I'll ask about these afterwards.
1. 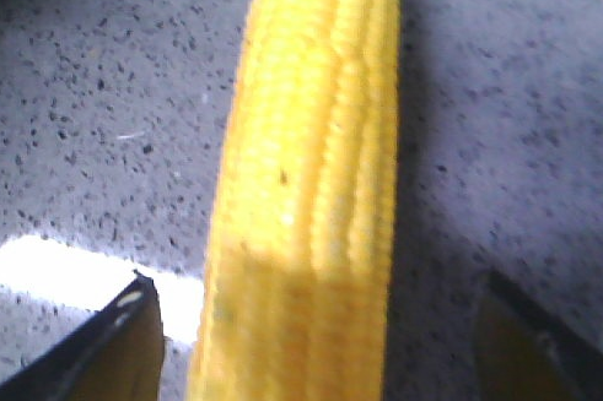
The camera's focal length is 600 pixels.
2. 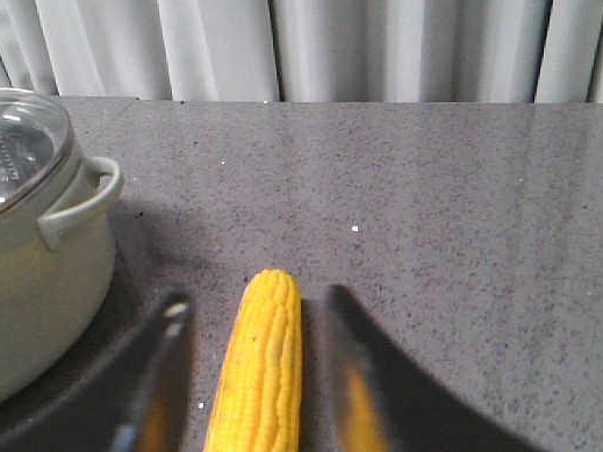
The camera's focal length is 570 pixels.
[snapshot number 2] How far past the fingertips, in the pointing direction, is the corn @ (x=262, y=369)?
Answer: 16.3 centimetres.
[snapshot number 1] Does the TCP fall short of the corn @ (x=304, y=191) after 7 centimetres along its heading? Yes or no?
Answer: No.
